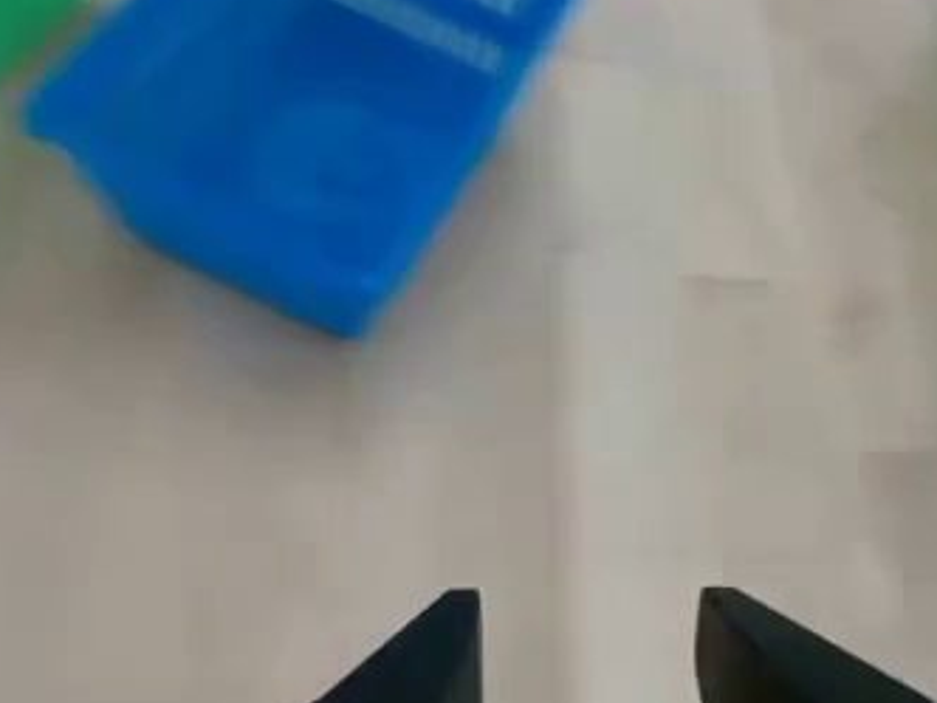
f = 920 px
In the gripper's forward direction, the gap from the tips to the blue basket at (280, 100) measures 0.26 metres.
In the tool frame, the up-or-down offset from the tool line to the blue basket is 0.07 metres up.
Centering the tool tip on the blue basket calls for a sideways translation of 0.09 metres to the left.
